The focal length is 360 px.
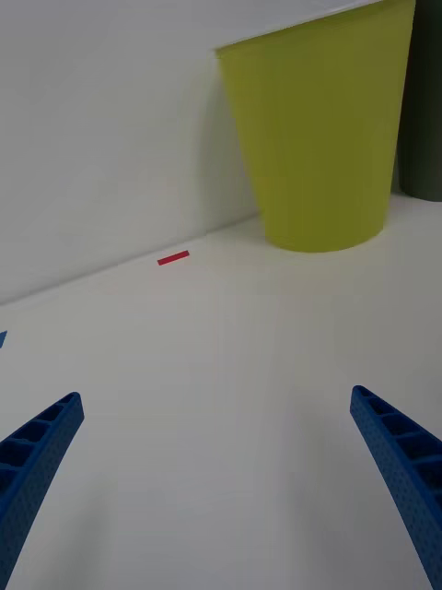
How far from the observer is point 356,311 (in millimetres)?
330

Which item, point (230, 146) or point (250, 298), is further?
point (230, 146)

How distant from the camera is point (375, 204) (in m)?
0.411

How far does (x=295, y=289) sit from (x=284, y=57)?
0.214 m

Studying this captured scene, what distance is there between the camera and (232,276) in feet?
1.430

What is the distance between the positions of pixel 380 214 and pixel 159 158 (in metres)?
0.294

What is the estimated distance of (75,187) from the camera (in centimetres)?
47.7

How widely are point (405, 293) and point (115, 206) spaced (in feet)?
1.249

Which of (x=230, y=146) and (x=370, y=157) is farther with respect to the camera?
(x=230, y=146)

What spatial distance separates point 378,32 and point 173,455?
379 millimetres

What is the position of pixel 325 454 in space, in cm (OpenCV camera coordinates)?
(6.5, 9.7, 22.2)

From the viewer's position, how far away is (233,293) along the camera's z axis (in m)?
0.404

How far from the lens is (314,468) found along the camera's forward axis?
21.5 cm

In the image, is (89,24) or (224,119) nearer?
(89,24)

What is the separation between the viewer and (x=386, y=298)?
1.102 ft

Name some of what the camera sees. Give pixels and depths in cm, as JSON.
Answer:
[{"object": "light green bin", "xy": [322, 138], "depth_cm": 35.4}]

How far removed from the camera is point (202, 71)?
17.88 inches

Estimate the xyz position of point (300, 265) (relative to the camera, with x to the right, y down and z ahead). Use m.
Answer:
(0.094, -0.037, 0.421)
